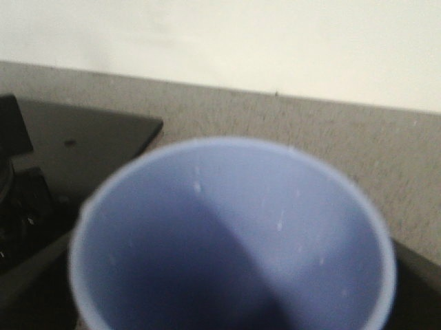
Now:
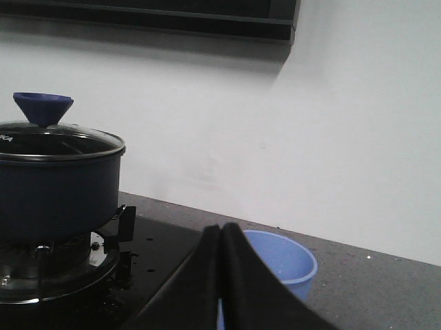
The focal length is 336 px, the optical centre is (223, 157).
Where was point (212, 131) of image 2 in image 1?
out of view
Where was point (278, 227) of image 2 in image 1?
[276, 92]
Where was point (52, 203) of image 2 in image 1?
out of view
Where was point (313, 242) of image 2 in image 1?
[330, 109]
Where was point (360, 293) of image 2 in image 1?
[411, 191]
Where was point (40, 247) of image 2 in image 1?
out of view
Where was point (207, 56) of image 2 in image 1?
out of view
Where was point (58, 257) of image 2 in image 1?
out of view
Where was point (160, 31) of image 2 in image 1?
out of view
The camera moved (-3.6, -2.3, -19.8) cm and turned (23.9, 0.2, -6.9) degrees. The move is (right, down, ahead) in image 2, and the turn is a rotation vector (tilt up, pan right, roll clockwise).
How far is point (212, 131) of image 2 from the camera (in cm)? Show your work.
In image 1: out of view, so can't triangulate
Estimated depth ≈ 60.3 cm
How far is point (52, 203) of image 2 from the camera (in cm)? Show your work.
In image 1: out of view, so can't triangulate
Estimated depth ≈ 31.5 cm
